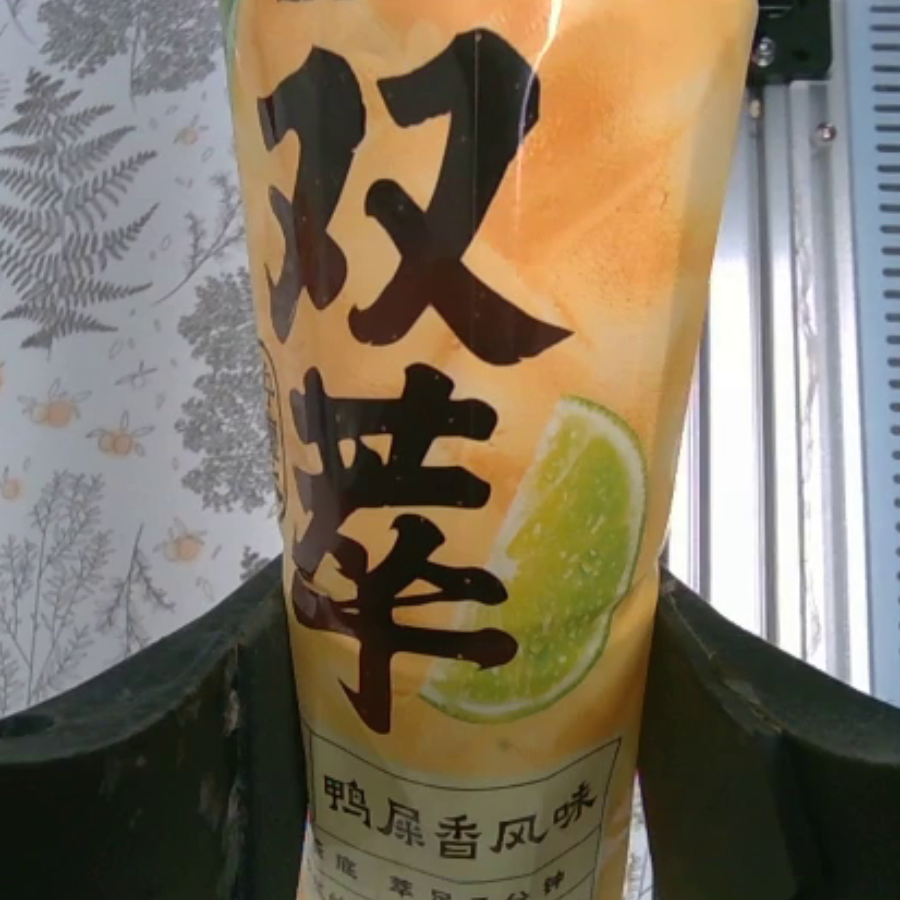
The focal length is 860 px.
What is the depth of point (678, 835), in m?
0.103
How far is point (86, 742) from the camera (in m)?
0.069
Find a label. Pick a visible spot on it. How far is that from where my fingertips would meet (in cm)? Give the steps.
Where the fingertips would meet: pixel (471, 567), depth ≈ 14.9 cm
Label: pixel (456, 877), depth ≈ 11.2 cm
Ahead = object depth - fingertip depth = 11.2 - 14.9 = -3.7 cm
Right of the fingertips ≈ -0.2 cm
Down from the fingertips ≈ 3.7 cm
Distance = sqrt(ahead^2 + right^2 + down^2) = sqrt((-3.7)^2 + (-0.2)^2 + 3.7^2) = 5.2 cm
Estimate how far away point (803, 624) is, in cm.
37.7
